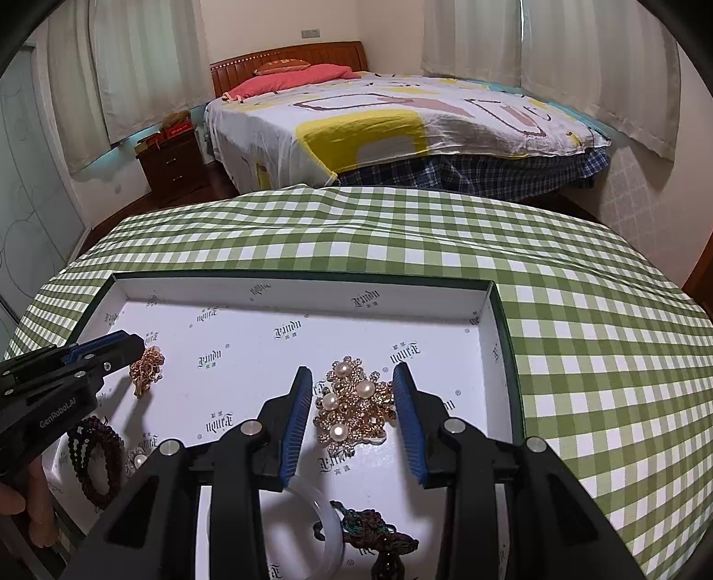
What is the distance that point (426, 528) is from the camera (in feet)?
0.30

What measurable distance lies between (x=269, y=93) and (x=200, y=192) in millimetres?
856

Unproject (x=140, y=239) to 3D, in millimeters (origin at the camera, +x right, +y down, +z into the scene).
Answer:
(-293, -73, 294)

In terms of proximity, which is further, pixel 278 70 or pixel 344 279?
pixel 278 70

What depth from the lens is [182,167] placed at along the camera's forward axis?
1581mm

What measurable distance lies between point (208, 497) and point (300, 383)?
9.6 cm

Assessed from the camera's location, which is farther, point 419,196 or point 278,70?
point 278,70

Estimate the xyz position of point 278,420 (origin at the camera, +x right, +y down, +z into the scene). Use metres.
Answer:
(-0.024, 0.040, 0.077)

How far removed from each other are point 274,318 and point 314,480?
11.0 cm

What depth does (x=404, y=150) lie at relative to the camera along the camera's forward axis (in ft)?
1.36

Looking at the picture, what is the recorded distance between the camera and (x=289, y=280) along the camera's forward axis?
17.3 cm

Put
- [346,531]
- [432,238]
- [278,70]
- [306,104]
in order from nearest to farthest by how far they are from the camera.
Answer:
[346,531] < [432,238] < [306,104] < [278,70]

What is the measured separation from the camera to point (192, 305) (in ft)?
0.67

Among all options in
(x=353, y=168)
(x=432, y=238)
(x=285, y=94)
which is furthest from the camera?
(x=285, y=94)

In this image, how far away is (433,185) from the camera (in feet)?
1.50

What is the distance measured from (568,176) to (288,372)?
44.93 inches

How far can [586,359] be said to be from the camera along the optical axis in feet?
0.47

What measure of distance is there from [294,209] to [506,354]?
0.27 metres

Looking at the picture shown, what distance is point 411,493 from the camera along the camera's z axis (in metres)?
0.10

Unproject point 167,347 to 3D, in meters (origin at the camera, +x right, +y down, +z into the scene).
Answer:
(-0.144, 0.042, 0.175)

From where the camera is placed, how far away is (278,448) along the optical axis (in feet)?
0.22

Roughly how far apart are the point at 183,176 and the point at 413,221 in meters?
2.01

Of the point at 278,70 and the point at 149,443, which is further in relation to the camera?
the point at 278,70
